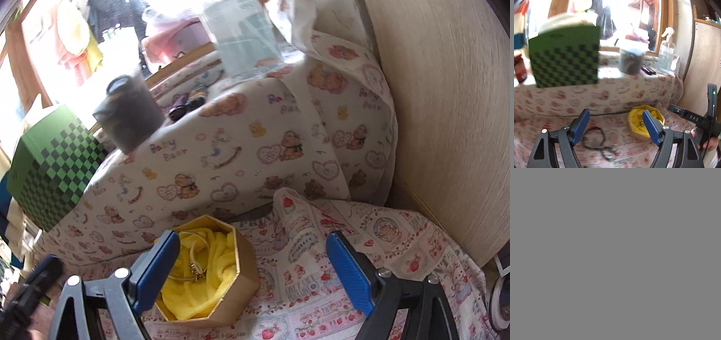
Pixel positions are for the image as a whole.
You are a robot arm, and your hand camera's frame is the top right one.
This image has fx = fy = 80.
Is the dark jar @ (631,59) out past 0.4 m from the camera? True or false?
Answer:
false
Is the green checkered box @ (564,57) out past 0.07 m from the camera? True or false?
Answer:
true
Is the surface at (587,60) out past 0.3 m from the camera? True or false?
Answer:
false
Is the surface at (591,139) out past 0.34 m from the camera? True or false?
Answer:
false
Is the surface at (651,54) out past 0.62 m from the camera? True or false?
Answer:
false
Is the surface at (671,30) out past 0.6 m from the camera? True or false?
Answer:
false
